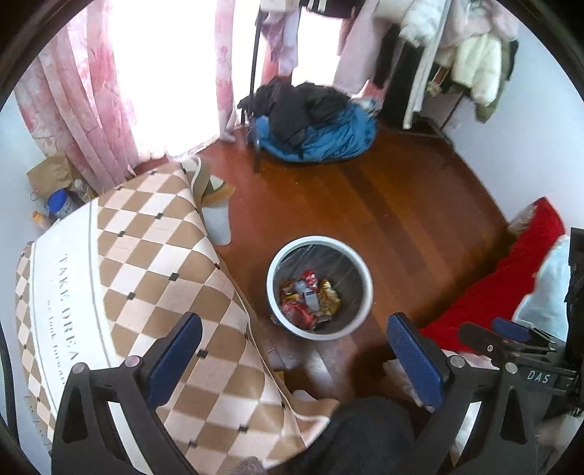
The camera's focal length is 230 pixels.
(1) Estimate the camera's range to the surface at <133, 113>. In centimetres, please. Digits only.
Solution: 65.5
(2) If you measured straight from the surface at <341, 123> to the surface at <309, 153> with a ruler, what would you get (centimetres)? Digits only.
Solution: 20.4
(3) Estimate the true distance between the surface at <282, 383> and the surface at <156, 156>. In centimetres, please. Digits only.
Solution: 115.7
